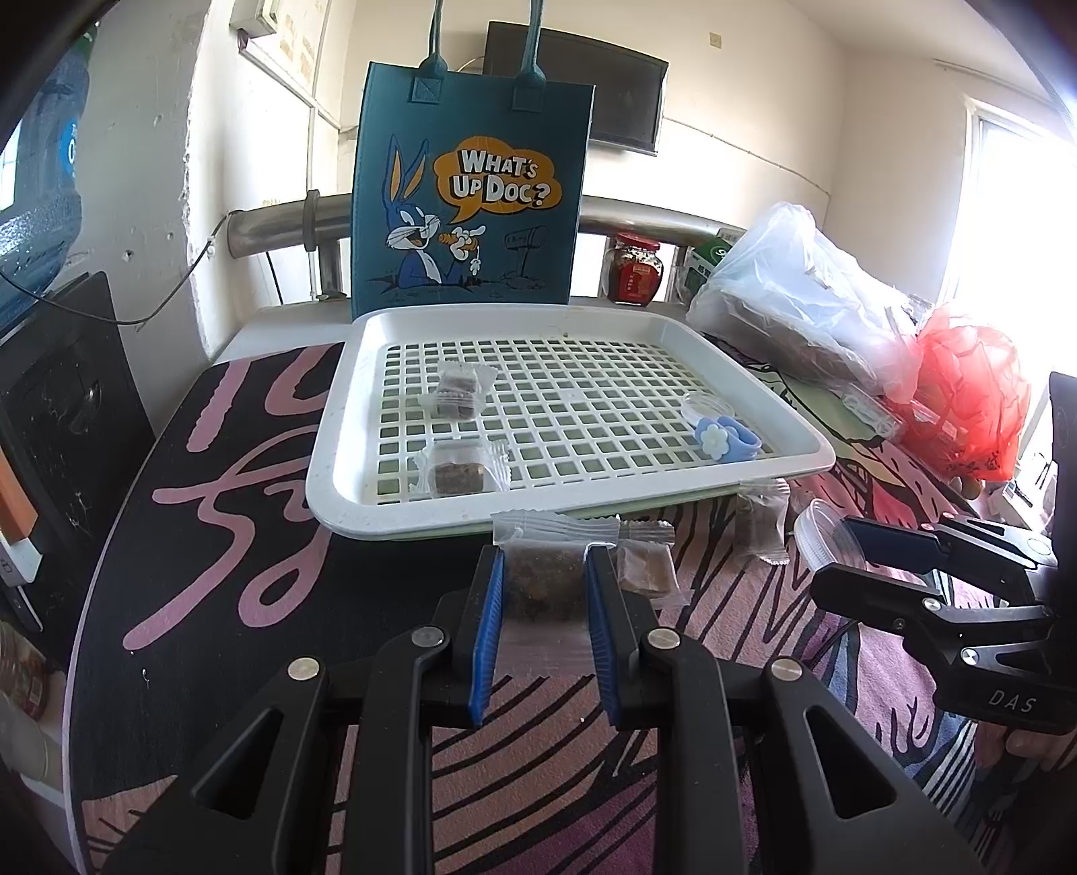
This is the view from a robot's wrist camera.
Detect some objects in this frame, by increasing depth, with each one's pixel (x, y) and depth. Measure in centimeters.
blue flower hair clip: [724, 439]; 23.7 cm
white plastic basket tray: [585, 400]; 28.9 cm
teal tote bag: [467, 188]; 37.7 cm
white plastic bag: [787, 297]; 43.0 cm
glass jar: [632, 274]; 52.6 cm

